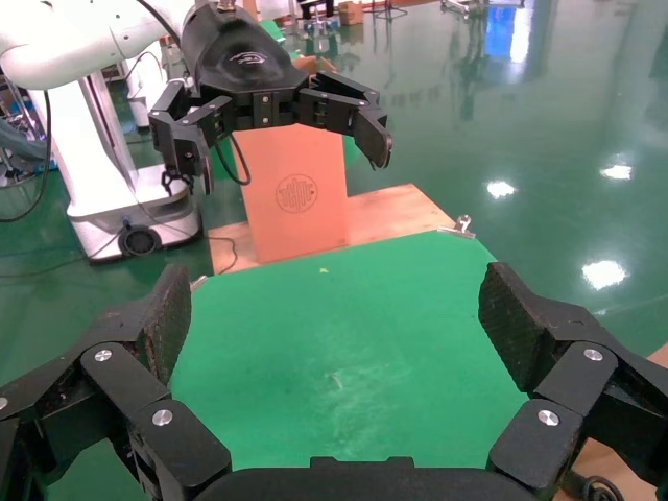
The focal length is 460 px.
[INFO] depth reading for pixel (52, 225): 238 cm
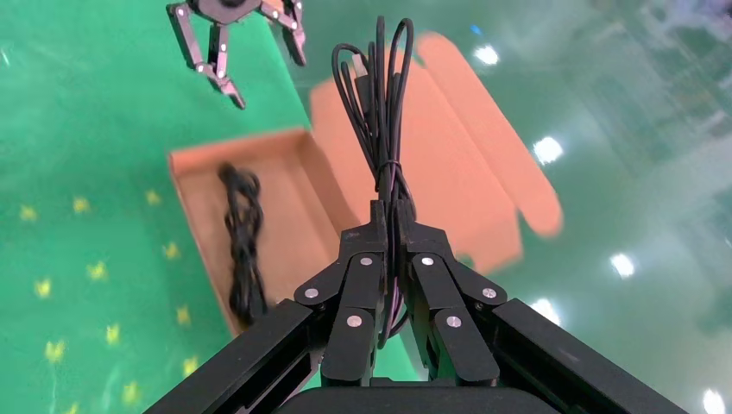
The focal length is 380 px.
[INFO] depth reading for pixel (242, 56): 59 cm
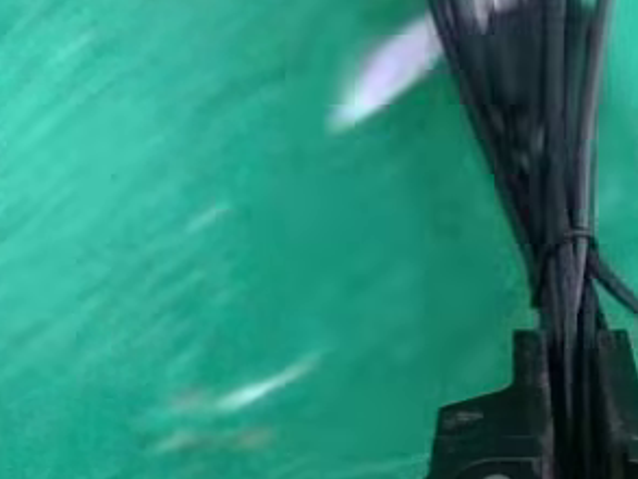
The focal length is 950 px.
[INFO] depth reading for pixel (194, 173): 20 cm
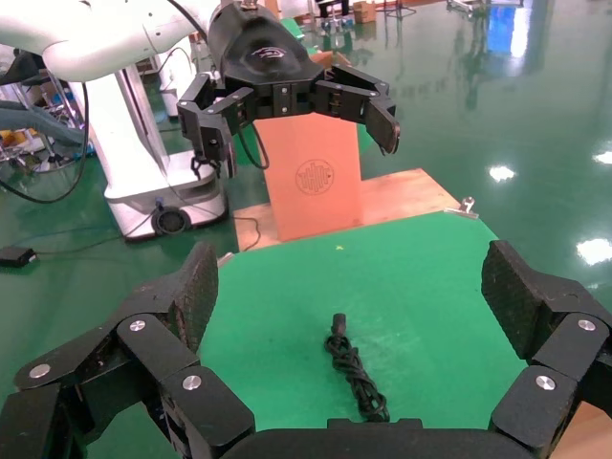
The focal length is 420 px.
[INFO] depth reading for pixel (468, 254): 78 cm
